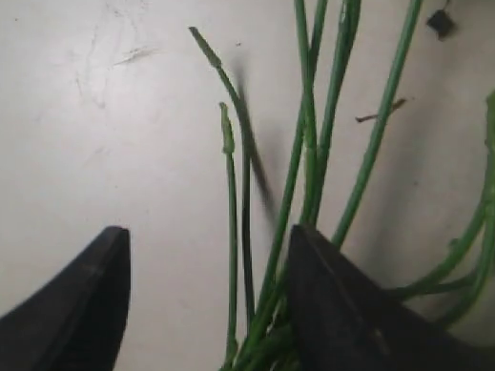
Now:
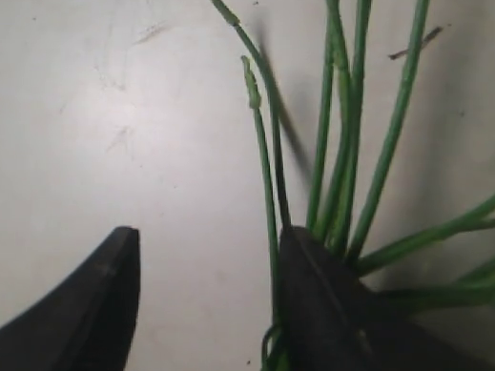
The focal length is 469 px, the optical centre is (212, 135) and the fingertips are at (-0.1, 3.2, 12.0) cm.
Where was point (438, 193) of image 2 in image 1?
[388, 254]
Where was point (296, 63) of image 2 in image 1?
[270, 111]
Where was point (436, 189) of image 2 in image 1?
[387, 251]
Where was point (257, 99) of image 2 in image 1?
[231, 145]
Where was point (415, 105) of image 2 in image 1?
[378, 170]
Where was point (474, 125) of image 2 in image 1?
[426, 196]
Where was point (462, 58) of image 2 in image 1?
[421, 132]
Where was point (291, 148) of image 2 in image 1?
[259, 191]
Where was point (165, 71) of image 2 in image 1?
[145, 95]
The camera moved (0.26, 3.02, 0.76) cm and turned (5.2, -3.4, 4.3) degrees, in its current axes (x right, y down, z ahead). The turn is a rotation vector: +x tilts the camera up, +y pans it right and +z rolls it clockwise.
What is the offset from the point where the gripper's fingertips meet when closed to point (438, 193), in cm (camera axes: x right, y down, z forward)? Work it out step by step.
In image 1: (388, 254)
Lens distortion: small
Without the rotation = (388, 254) rotated by (-5.2, 3.4, -4.3) degrees = (436, 289)
Disparity in y = 289 − 193 = 96 px
Pixels from centre = 289 − 135 = 154 px
Depth = (focal length × move down − pixels from centre × move ahead) ÷ disparity = (469 × 3.02 − 154 × 0.76) ÷ 96 = (1416.38 − 117.04) ÷ 96 = 1299.34 ÷ 96 = 13.5 cm
Right of the camera = (x − centre x) × depth ÷ focal length = (438 − 212) × 13.5 ÷ 469 = 6.5 cm
Down from the camera = (y − centre y) × depth ÷ focal length = (193 − 135) × 13.5 ÷ 469 = 1.7 cm
From the fingertips = (right, down, depth) − fingertips = (6.5, 1.7, 13.5) − (-0.1, 3.2, 12.0) = (6.6, -1.5, 1.5) cm
Between the fingers? no
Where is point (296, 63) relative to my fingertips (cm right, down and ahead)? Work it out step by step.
In image 1: (270, 111)
Lens distortion: small
Without the rotation = (270, 111) rotated by (-5.2, 3.4, -4.3) degrees = (298, 148)
Disparity in y = 148 − 63 = 85 px
Pixels from centre = 148 − 135 = 13 px
Depth = (focal length × move down − pixels from centre × move ahead) ÷ disparity = (469 × 3.02 − 13 × 0.76) ÷ 85 = (1416.38 − 9.88) ÷ 85 = 1406.5 ÷ 85 = 16.5 cm
Right of the camera = (x − centre x) × depth ÷ focal length = (296 − 212) × 16.5 ÷ 469 = 3.0 cm
Down from the camera = (y − centre y) × depth ÷ focal length = (63 − 135) × 16.5 ÷ 469 = -2.5 cm
From the fingertips = (right, down, depth) − fingertips = (3.0, -2.5, 16.5) − (-0.1, 3.2, 12.0) = (3.1, -5.7, 4.5) cm
Between the fingers? no
